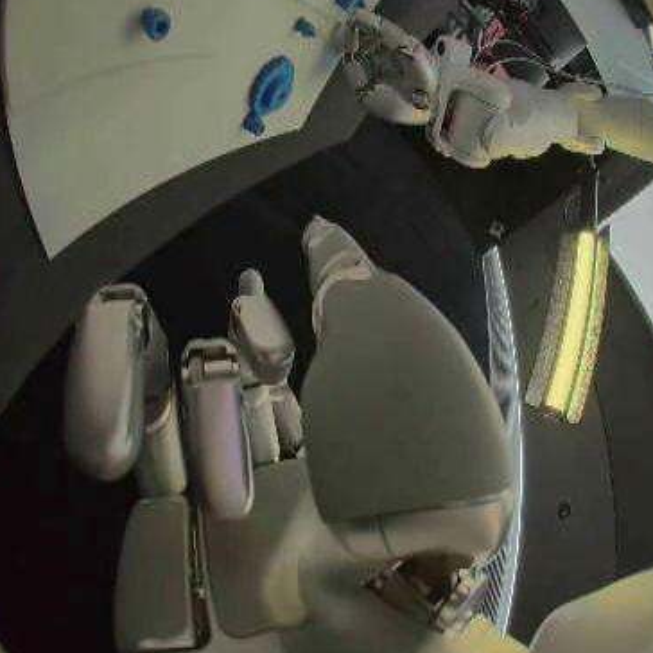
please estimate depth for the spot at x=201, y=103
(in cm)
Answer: The depth of the spot at x=201, y=103 is 16.0cm.
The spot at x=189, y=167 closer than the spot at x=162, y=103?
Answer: no
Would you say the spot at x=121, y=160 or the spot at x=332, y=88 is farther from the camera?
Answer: Comparing the spot at x=121, y=160 with the spot at x=332, y=88, the object at greater depth is the spot at x=332, y=88.
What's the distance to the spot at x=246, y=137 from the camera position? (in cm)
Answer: The spot at x=246, y=137 has a depth from the camera of 26.0cm.
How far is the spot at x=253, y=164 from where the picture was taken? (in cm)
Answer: Measured from the camera, the spot at x=253, y=164 is 34.5cm away.
